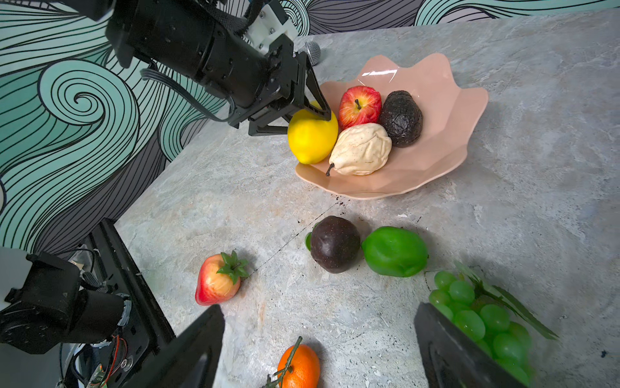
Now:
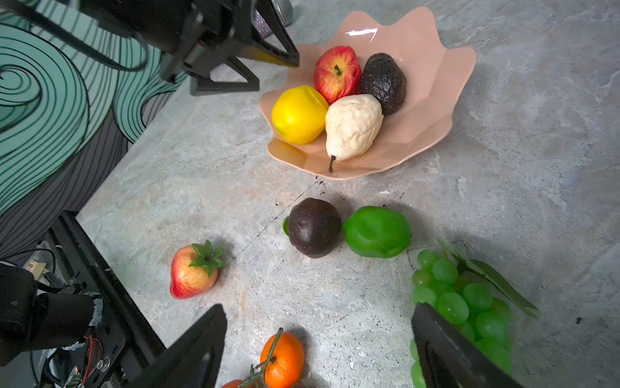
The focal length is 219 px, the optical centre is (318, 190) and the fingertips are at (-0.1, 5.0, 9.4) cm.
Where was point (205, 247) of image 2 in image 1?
[232, 256]
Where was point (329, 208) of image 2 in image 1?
[350, 226]
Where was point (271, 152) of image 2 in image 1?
[298, 174]
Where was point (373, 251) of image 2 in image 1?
[391, 269]
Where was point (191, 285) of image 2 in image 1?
[217, 291]
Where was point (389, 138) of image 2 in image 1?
[406, 165]
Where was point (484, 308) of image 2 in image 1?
[501, 330]
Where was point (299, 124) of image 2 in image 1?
[315, 146]
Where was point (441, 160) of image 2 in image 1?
[457, 188]
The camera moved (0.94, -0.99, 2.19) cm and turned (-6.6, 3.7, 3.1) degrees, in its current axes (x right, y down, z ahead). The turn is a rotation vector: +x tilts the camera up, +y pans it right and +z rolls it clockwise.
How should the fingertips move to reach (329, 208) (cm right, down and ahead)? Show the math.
In image 1: (350, 226)
Lens distortion: small
With the camera's turn undone = (350, 226) rotated by (6.6, -3.7, -3.1) degrees = (337, 199)
Shift in y = 199 − 208 = -9 px, too small to triangulate
Depth by eye ≈ 22.7 cm
Right of the camera ≈ 1.2 cm
Down from the camera ≈ 1.7 cm
From the fingertips = (right, down, depth) − fingertips = (1.2, 1.7, 22.7) − (-0.1, 5.0, 9.4) = (1.3, -3.3, 13.3) cm
Between the fingers? no
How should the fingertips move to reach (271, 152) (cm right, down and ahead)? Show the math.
In image 1: (298, 174)
Lens distortion: small
With the camera's turn undone = (298, 174) rotated by (6.6, -3.7, -3.1) degrees = (282, 150)
Shift in x = 282 − 271 = 11 px
Pixels from centre = 282 − 318 = -36 px
Depth = (focal length × move right − pixels from centre × move ahead) / shift = (219 × 0.94 − (-36) × 2.19) / 11 = (205.86 − (-78.84)) / 11 = 284.7 / 11 = 25.9 cm
Right of the camera ≈ -5.6 cm
Down from the camera ≈ -4.2 cm
From the fingertips = (right, down, depth) − fingertips = (-5.6, -4.2, 25.9) − (-0.1, 5.0, 9.4) = (-5.5, -9.2, 16.5) cm
Between the fingers? no
